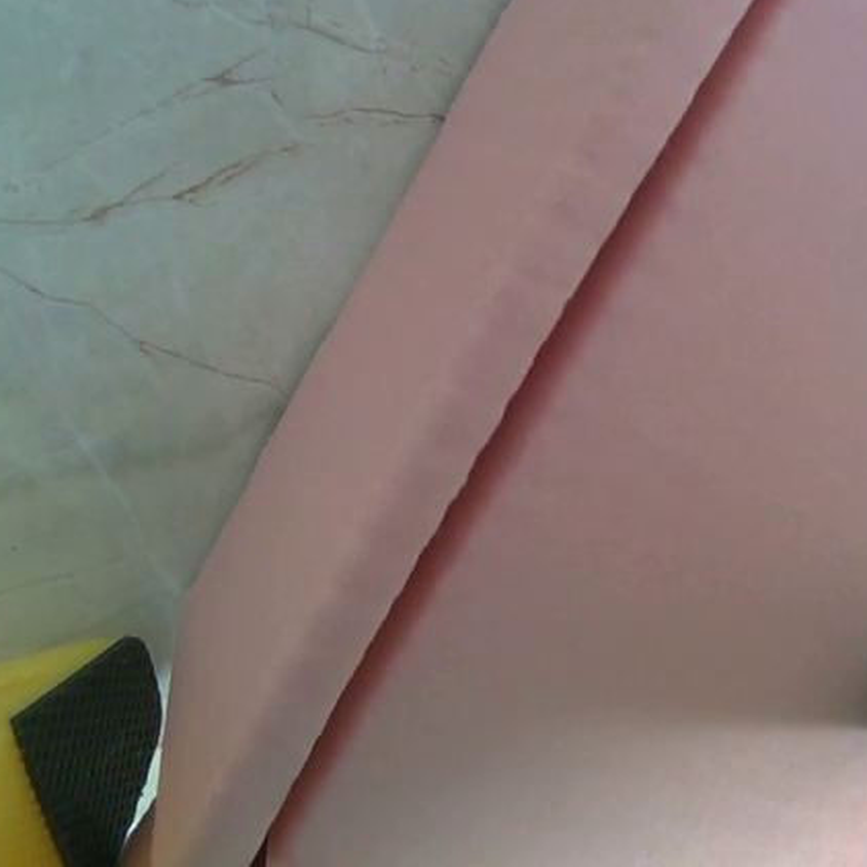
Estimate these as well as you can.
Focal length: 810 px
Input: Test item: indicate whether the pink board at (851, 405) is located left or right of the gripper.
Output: Looks like right.
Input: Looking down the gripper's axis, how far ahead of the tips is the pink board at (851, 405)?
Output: Still 0.6 centimetres.
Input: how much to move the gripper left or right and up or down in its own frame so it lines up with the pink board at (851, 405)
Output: Move the gripper 3.4 centimetres right and 3.3 centimetres up.
